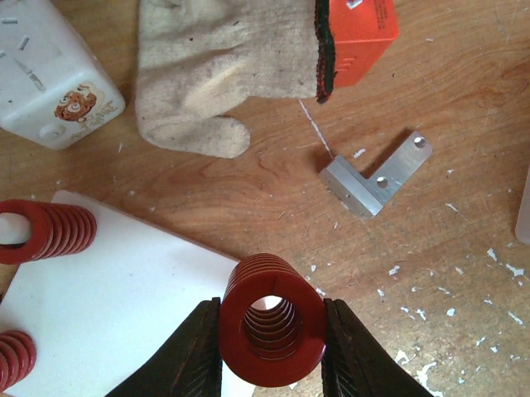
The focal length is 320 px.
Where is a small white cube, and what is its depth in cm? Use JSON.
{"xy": [50, 83], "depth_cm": 16.2}
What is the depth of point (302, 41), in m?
0.161
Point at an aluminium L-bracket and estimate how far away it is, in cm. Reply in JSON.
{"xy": [373, 177], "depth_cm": 21.9}
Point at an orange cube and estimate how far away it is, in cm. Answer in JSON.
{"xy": [356, 34], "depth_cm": 17.3}
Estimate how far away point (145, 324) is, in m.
0.195
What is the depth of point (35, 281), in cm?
19.3
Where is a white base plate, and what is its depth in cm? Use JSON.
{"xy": [125, 314], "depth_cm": 19.5}
